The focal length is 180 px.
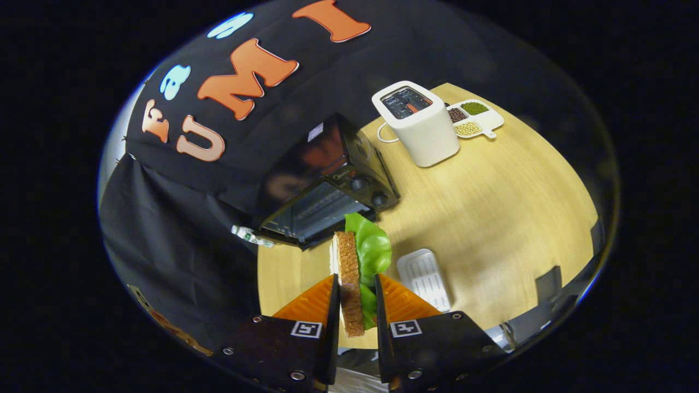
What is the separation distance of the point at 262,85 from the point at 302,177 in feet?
1.630

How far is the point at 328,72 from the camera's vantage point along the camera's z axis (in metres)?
0.448

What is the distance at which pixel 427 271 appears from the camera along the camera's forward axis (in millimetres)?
282

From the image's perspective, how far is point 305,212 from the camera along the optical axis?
534mm

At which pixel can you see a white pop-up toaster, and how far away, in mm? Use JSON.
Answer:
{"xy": [418, 123], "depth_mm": 276}

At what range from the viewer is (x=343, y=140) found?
309 mm

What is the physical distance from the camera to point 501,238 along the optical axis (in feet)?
0.789

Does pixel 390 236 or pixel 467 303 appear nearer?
pixel 467 303

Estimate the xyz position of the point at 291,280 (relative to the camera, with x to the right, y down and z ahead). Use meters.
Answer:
(-0.203, 0.288, 0.508)

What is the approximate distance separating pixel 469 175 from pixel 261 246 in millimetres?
828

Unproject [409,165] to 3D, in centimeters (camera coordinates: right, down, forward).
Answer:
(14.2, -11.3, 43.8)

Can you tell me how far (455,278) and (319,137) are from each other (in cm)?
43.2

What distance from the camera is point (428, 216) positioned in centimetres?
35.4

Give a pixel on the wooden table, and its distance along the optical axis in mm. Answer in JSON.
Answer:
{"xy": [491, 218], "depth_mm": 267}

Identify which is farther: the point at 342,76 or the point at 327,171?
the point at 342,76

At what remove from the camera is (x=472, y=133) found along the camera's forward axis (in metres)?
0.345

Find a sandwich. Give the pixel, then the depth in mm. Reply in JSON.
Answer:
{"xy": [355, 273], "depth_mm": 137}

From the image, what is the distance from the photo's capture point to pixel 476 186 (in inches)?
12.22

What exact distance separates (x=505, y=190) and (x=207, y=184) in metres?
1.335

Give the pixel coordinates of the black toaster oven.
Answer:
[327,185]

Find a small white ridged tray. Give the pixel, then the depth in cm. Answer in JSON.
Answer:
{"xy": [425, 278], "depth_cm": 27.6}

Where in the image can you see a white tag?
(251, 236)

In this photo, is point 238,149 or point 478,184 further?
point 238,149
